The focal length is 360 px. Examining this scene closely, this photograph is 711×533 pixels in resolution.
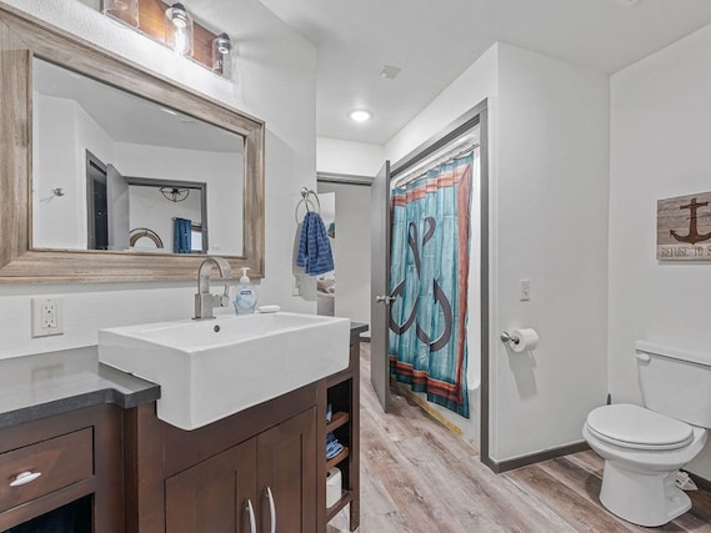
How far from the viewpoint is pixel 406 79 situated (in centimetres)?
238

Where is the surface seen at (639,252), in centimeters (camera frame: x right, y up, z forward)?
(167, 8, 209)

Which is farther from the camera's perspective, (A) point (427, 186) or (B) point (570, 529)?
(A) point (427, 186)

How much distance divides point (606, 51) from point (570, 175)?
0.69 metres

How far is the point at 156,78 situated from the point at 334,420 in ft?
4.79

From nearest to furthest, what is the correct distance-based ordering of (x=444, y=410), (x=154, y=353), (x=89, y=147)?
(x=154, y=353), (x=89, y=147), (x=444, y=410)

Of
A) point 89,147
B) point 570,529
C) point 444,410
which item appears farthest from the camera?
point 444,410

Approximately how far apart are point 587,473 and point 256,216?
2.20 metres

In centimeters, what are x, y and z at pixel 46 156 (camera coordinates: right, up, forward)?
(-87, 31, 106)

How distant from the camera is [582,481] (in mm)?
1871

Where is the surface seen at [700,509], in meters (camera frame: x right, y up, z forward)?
(1.61, -1.14, 1.64)

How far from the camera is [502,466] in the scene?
1.95 meters

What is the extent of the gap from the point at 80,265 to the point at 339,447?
3.84 feet

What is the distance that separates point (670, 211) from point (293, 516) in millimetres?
2322

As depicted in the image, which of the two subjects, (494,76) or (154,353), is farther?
(494,76)

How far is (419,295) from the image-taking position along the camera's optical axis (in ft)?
9.72

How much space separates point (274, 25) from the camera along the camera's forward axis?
177 cm

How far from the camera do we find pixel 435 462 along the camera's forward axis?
2095 millimetres

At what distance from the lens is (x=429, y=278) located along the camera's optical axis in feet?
9.28

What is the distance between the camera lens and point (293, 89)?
6.04 feet

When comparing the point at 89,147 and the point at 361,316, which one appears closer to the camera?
the point at 89,147

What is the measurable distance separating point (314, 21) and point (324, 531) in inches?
87.0

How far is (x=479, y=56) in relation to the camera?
2105mm
